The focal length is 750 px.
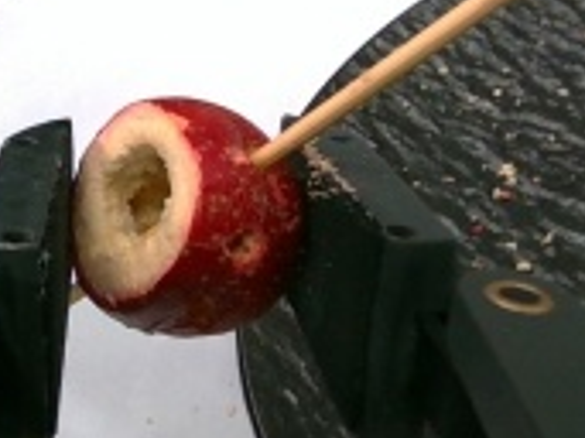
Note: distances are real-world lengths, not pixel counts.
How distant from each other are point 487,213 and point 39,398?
0.137 m

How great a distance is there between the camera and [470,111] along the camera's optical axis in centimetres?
20.6

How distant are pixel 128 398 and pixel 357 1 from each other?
0.167 m

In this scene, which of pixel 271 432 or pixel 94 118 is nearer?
pixel 271 432

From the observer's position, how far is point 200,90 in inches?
11.29

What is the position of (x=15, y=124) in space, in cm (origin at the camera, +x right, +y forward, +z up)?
(-12.7, 32.6, 4.3)

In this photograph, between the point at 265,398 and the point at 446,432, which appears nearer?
the point at 446,432

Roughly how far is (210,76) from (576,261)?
160 mm

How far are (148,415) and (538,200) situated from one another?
0.110m

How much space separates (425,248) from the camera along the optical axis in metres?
0.077

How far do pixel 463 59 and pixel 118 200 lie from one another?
145 millimetres

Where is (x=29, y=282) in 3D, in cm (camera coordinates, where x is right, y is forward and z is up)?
(-2.5, 6.8, -0.6)

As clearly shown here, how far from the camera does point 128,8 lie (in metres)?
0.354

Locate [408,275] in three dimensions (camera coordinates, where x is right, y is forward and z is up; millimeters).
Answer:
(11, 77, -5)

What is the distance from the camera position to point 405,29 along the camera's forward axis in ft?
0.726

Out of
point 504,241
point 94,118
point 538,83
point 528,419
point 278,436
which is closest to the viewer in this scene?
point 528,419

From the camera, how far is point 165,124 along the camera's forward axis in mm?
87

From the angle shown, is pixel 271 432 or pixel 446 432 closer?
pixel 446 432

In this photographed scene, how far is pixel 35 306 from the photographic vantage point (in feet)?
0.225

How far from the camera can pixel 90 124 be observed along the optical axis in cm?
30.1

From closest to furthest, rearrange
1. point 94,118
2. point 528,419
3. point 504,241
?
point 528,419
point 504,241
point 94,118

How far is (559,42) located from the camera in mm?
207
